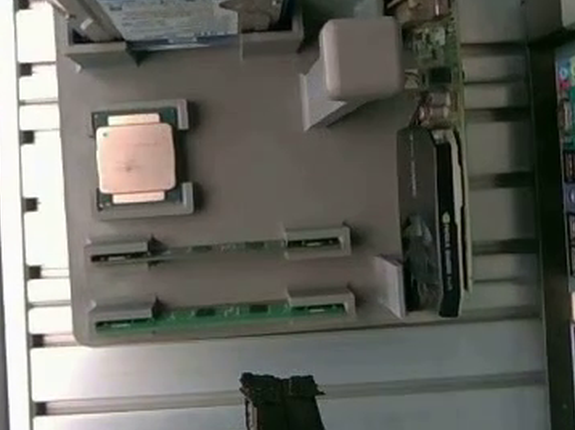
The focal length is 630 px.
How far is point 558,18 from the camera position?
1.081 ft

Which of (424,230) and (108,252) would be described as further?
(108,252)

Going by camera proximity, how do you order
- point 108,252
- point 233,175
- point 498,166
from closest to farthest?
point 108,252 → point 233,175 → point 498,166

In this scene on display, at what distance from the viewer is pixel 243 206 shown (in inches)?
14.36

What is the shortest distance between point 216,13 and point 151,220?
5.11 inches

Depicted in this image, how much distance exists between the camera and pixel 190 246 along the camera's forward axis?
1.184 ft

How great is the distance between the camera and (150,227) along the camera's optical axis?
36.1 cm

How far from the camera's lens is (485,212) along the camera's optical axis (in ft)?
1.272

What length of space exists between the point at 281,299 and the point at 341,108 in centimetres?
13.6

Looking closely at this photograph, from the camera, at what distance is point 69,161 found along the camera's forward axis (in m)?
0.357

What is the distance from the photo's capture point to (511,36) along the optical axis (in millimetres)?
383

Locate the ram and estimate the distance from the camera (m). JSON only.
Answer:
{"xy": [219, 313], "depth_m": 0.354}

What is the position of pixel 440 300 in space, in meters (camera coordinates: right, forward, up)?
(0.072, 0.308, -0.040)

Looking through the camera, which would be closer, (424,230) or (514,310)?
(424,230)

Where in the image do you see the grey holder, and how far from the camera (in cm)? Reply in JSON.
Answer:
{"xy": [251, 151], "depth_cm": 36.4}

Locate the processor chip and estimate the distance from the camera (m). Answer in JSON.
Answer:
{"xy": [135, 154], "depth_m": 0.345}

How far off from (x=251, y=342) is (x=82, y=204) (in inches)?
4.99

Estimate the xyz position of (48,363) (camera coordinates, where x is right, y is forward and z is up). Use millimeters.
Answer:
(-140, 370, -87)

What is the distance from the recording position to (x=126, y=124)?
34.6cm

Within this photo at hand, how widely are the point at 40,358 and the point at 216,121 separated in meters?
0.173
